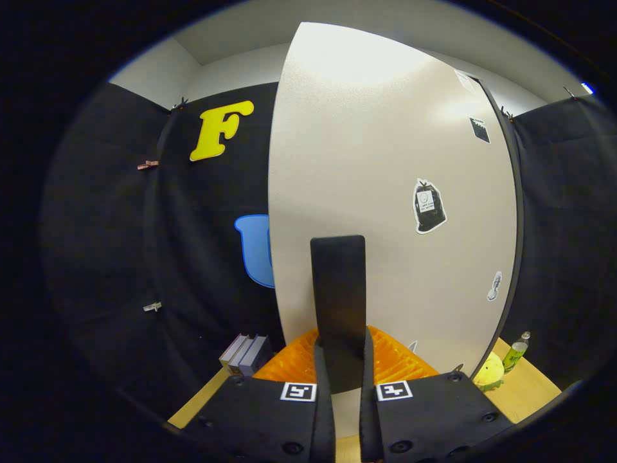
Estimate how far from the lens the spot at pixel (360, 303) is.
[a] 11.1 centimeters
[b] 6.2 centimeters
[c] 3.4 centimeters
a
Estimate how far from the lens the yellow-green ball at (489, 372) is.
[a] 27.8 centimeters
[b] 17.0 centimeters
a
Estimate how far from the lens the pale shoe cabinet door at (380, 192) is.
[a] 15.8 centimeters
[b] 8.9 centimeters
a
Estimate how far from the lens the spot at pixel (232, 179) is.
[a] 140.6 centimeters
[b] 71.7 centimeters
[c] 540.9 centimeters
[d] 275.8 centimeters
b
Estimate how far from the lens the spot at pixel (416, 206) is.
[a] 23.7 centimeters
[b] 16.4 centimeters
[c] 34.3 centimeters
b
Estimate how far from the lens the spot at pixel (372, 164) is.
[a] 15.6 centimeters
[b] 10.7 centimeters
a
